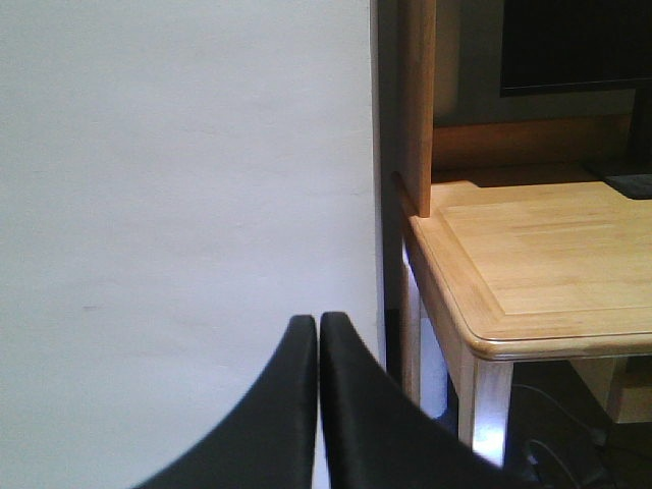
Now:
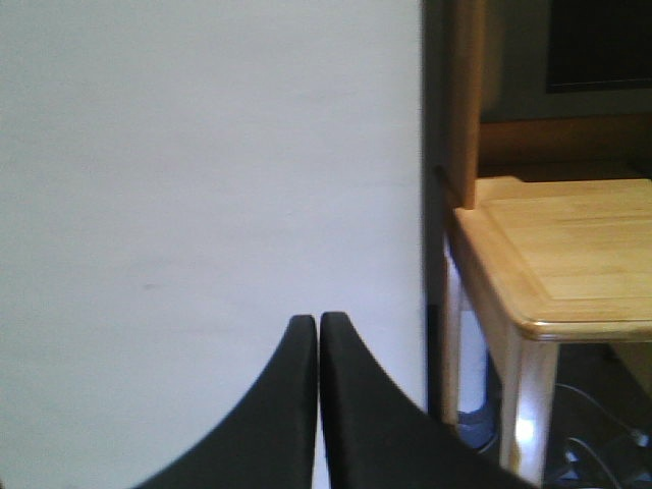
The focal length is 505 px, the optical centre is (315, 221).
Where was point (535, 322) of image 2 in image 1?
[488, 341]
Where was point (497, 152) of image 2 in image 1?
[454, 156]
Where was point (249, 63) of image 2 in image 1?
[191, 66]
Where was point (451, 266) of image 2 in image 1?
[410, 273]
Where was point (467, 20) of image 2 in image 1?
[418, 23]
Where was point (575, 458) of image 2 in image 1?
[535, 461]
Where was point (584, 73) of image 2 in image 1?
[537, 77]
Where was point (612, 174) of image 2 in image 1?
[567, 178]
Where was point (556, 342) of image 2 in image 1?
[510, 361]
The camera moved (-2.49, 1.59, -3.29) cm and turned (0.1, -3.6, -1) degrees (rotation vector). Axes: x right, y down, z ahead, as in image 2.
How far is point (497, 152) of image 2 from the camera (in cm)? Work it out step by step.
In image 1: (454, 156)
Lens distortion: small
Without the rotation = (454, 156) rotated by (-0.1, 3.6, 1) degrees = (490, 158)
Parallax in x = 490 - 497 = -7 px, too small to triangulate
Estimated depth ≈ 95.5 cm
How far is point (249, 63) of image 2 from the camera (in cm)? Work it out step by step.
In image 1: (191, 66)
Lens distortion: small
Without the rotation = (191, 66) rotated by (-0.1, 3.6, 1) degrees = (227, 67)
Parallax in x = 227 - 249 = -22 px
Pixels from centre = 227 - 315 = -88 px
Depth = (focal length × move right - pixels from centre × move ahead) / parallax = (505 × (-2.49) - (-88) × (-3.29)) / (-22) = (-1257.45 - 289.52) / (-22) = -1546.97 / (-22) = 70.3 cm
